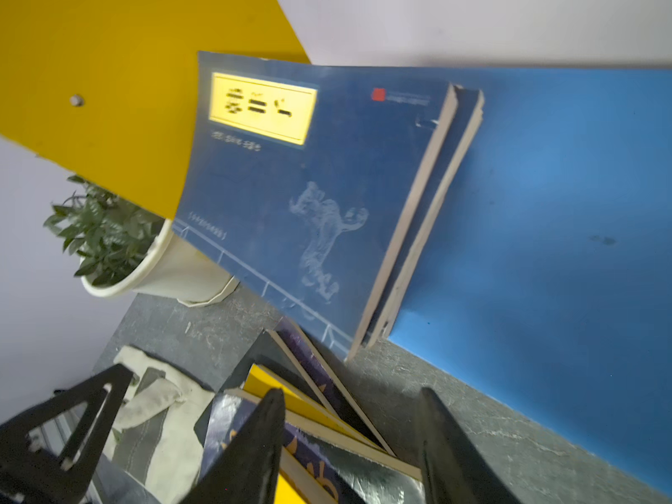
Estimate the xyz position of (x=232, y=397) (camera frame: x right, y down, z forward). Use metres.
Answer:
(-0.103, 0.135, 0.292)

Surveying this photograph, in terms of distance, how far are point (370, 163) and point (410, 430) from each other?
25.2 cm

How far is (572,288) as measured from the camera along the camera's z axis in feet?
0.47

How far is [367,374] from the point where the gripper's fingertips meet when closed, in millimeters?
234

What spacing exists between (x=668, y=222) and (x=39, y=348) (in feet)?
2.55

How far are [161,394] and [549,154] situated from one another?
513 millimetres

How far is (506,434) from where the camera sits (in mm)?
245

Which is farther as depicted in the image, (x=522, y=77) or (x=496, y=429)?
(x=496, y=429)

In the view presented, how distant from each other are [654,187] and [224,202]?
0.25 meters

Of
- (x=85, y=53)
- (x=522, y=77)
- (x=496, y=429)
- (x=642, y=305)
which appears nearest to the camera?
(x=642, y=305)

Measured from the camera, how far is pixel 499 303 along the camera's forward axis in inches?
6.11

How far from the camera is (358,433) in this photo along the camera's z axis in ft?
0.88

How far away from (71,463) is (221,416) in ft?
0.37

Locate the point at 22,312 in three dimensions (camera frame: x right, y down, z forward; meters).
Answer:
(-0.486, 0.088, 0.467)

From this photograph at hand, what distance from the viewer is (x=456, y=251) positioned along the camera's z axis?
17.4 centimetres

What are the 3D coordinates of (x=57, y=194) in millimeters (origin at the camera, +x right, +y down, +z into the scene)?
(-419, -82, 445)

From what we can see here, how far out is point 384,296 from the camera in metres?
0.14

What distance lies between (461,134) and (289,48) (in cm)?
22.1

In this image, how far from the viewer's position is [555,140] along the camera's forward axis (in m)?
0.17

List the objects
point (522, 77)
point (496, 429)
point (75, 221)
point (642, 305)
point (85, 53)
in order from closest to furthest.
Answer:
1. point (642, 305)
2. point (85, 53)
3. point (522, 77)
4. point (496, 429)
5. point (75, 221)

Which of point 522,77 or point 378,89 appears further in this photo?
point 522,77

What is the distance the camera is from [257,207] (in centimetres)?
18.6

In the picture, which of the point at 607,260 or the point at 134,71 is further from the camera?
the point at 134,71

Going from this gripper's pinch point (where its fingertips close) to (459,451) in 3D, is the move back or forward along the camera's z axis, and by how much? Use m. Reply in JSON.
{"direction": "back", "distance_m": 0.030}

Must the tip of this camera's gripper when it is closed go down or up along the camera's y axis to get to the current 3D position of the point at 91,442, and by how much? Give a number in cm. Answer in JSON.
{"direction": "down", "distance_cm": 7.6}

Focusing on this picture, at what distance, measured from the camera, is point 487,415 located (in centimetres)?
25.6

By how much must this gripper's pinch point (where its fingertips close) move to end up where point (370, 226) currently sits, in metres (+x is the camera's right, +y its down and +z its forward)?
(0.014, -0.060, 0.043)
